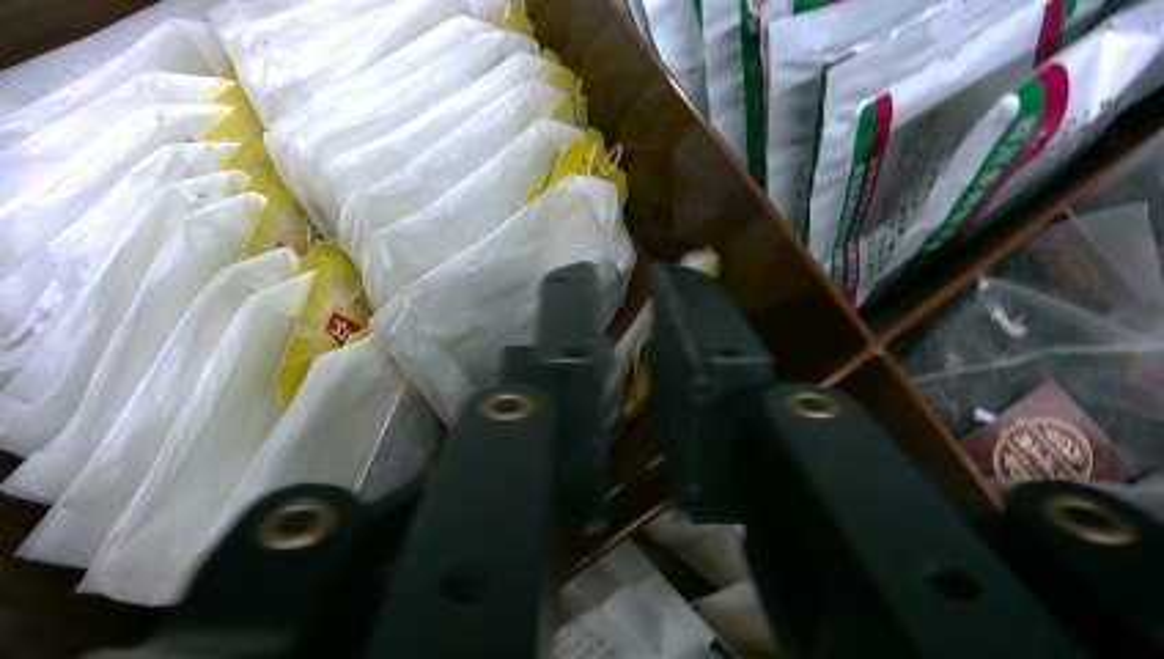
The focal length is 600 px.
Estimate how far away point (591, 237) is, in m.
0.122
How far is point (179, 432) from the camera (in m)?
0.092
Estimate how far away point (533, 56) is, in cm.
12.4
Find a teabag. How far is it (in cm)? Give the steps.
Pixel: (501, 281)
Opposite edges: (407, 373), (623, 226)
Size in the image = √((623 - 407)² + (373 - 226)²) = 261 px
True size ≈ 5.4 cm
Depth = focal length × true size / size in the image = 600 × 5.4 / 261 = 12.4 cm
